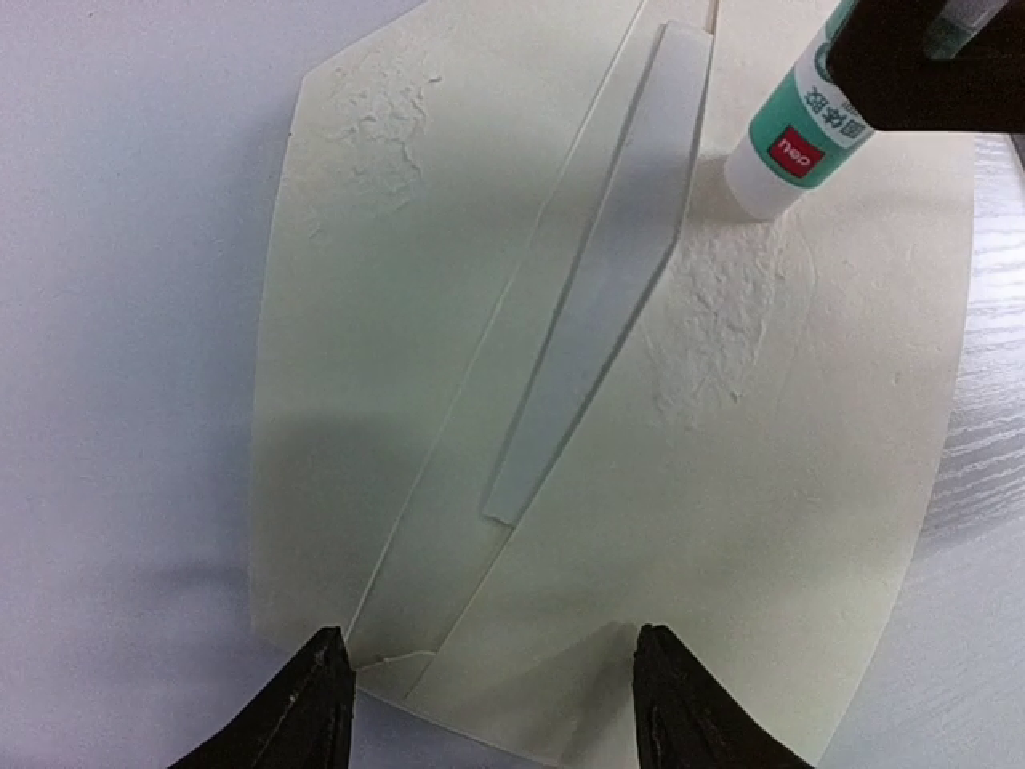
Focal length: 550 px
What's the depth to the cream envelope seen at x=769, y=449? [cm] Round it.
10cm
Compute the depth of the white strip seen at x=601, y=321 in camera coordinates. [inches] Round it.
4in
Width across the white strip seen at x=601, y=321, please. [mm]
15mm
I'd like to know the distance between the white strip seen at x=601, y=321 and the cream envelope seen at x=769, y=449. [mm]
43mm
